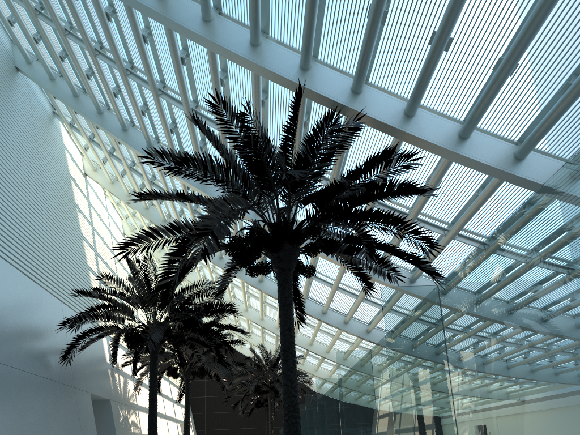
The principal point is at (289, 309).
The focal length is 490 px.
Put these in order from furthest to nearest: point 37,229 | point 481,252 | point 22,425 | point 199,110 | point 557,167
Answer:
point 37,229 → point 199,110 → point 22,425 → point 557,167 → point 481,252

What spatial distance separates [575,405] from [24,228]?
43.6 feet

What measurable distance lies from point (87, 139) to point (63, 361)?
9.43m

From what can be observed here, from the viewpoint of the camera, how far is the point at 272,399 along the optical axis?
2598 centimetres

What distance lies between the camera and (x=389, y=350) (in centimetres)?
411

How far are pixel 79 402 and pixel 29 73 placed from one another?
33.3ft

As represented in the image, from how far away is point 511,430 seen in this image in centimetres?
310

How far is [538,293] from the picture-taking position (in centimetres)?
275

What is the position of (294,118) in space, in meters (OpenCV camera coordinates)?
(0.07, -2.91, 7.53)

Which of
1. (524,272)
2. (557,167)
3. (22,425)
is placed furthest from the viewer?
(22,425)

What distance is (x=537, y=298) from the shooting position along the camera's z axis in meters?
2.76

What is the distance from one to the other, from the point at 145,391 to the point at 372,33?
18.9 m

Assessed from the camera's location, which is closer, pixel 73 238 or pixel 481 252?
pixel 481 252

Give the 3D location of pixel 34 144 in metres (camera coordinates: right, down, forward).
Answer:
(-7.85, -5.08, 15.20)

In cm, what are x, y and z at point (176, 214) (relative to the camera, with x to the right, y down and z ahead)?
(-432, -359, 1879)

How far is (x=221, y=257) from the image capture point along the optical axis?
20184 mm

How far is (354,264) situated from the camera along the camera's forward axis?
30.0 feet

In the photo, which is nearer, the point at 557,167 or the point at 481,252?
the point at 481,252

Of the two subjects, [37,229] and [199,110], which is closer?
[199,110]

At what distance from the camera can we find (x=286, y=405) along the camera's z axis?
7.24 meters

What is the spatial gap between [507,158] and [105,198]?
20.8 meters

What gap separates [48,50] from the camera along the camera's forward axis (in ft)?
43.5

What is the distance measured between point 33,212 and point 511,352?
545 inches
